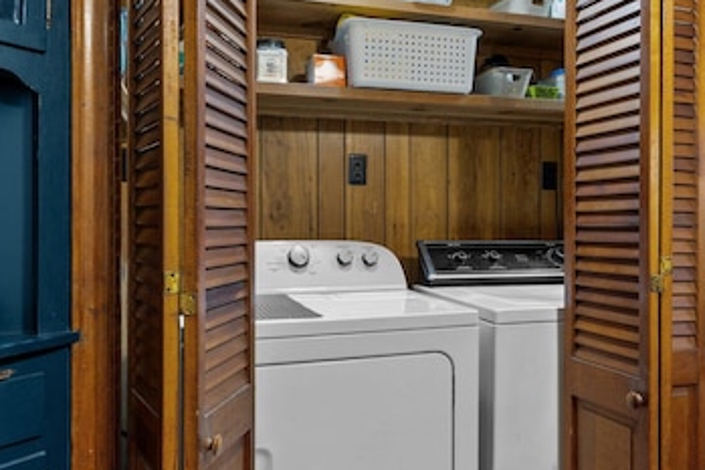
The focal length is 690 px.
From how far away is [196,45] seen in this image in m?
1.13

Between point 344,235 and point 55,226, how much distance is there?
1174 mm

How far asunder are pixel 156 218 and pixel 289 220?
112 centimetres

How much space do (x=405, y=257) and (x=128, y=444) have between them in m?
1.25

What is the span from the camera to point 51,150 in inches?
55.4

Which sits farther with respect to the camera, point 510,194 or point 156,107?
point 510,194

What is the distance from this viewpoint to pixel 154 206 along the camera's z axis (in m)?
1.29

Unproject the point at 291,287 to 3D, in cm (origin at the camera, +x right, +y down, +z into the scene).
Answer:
(-19, 16, 218)

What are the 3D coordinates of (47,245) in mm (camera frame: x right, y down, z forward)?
(-599, 19, 1412)

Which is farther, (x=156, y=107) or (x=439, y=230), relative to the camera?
(x=439, y=230)

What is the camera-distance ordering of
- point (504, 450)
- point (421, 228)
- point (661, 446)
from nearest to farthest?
point (661, 446) < point (504, 450) < point (421, 228)

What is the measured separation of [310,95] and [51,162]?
86 cm

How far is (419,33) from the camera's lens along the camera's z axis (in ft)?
6.91

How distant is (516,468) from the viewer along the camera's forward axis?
1809mm

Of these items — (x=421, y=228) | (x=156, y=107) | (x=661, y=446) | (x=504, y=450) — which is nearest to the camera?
(x=156, y=107)

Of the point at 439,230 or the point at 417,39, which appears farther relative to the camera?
the point at 439,230

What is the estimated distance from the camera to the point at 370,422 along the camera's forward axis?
166 cm

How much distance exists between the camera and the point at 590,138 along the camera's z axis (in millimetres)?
1692

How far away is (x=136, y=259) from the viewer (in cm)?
144

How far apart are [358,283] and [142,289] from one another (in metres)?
0.96

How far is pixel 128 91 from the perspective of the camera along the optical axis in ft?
4.82

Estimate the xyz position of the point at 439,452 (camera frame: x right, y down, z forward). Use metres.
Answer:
(0.22, 0.54, 1.72)

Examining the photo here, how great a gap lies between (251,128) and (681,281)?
4.01 feet
